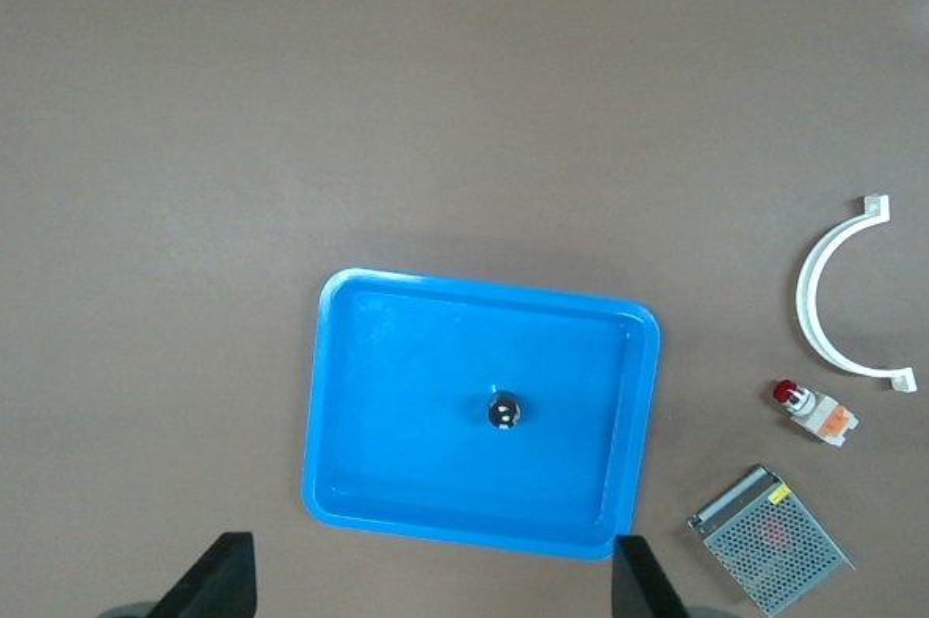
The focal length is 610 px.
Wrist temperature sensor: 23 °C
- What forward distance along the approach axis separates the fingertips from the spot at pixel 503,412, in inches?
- Approximately 16.3 inches
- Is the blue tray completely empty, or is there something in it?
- It's nearly empty, with just one small, shiny, dark round object in it.
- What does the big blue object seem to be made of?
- Plastic
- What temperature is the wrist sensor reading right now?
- The wrist sensor is reading 23 °C.
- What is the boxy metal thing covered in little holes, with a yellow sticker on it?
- It looks like a power supply unit in a perforated metal case.
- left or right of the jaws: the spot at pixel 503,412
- Right
